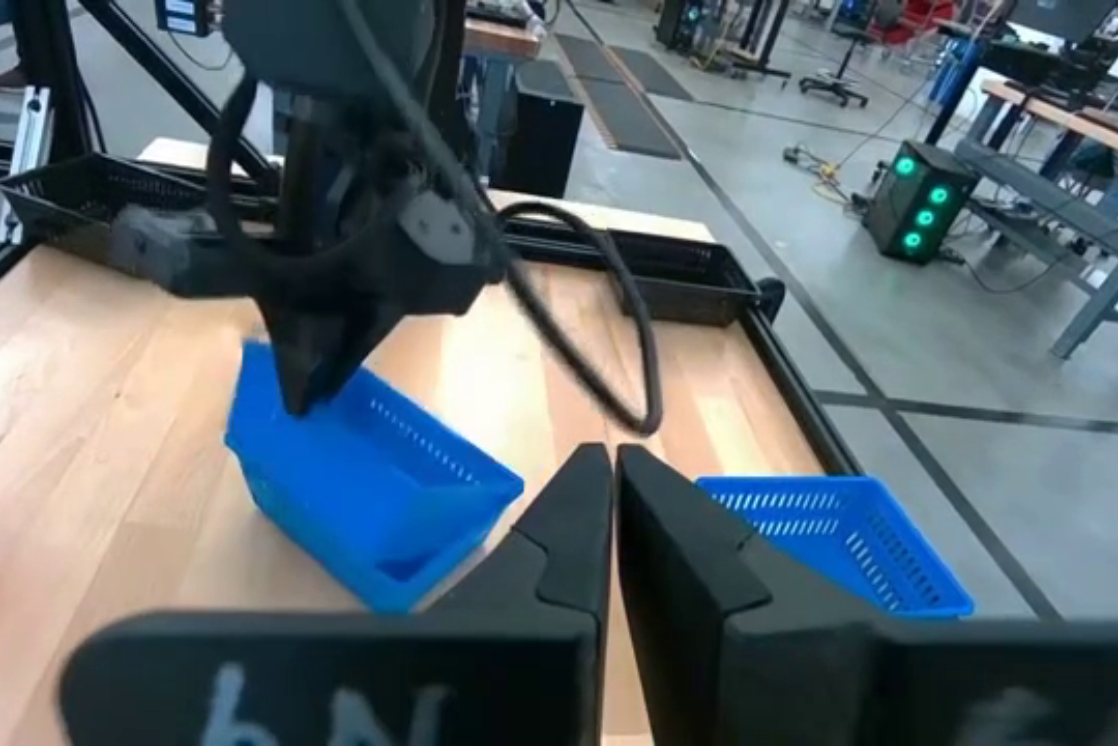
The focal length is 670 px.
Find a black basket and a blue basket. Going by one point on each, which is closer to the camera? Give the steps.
Black basket: pixel (65, 187), depth ≈ 63.7 cm
Blue basket: pixel (371, 483), depth ≈ 34.6 cm
Depths: 34.6 < 63.7
Closer to the camera: blue basket
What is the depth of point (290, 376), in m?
0.33
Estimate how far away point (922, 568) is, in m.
0.46
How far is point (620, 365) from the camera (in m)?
0.65
